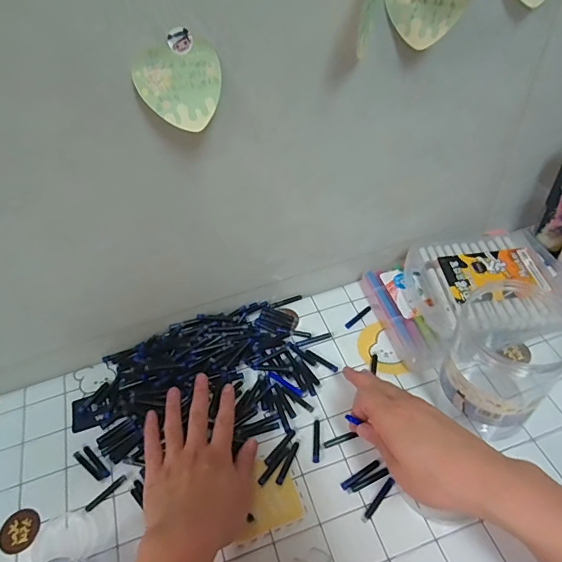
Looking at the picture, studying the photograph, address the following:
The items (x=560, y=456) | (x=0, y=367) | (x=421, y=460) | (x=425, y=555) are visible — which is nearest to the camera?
(x=421, y=460)

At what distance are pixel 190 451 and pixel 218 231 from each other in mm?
234

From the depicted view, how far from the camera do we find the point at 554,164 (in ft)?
2.039

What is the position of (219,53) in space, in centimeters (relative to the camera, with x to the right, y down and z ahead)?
(-5.2, -19.1, 37.3)

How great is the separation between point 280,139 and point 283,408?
29.9cm

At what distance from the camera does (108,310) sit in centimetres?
55.4

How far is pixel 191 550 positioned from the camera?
1.127 ft

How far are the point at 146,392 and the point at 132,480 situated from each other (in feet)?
0.317

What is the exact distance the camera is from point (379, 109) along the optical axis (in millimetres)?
474

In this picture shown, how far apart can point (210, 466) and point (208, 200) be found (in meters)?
0.268

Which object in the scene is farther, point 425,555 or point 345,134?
point 345,134

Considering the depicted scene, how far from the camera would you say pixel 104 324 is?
0.560 metres

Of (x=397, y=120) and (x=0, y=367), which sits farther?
(x=0, y=367)

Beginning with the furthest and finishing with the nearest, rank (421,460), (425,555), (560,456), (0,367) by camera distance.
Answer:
(0,367) → (560,456) → (425,555) → (421,460)

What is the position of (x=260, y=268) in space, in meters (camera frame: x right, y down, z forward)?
(-0.027, -0.016, 0.579)

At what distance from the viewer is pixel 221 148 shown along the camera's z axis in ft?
1.426

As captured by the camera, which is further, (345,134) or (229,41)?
(345,134)

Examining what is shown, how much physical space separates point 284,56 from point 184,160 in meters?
0.133

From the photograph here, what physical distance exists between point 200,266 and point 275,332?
0.444 feet

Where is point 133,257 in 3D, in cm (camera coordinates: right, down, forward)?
(-17.4, -2.8, 52.5)

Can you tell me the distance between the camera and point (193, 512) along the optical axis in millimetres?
367

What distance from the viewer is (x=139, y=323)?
0.574 metres

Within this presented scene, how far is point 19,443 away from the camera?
516mm
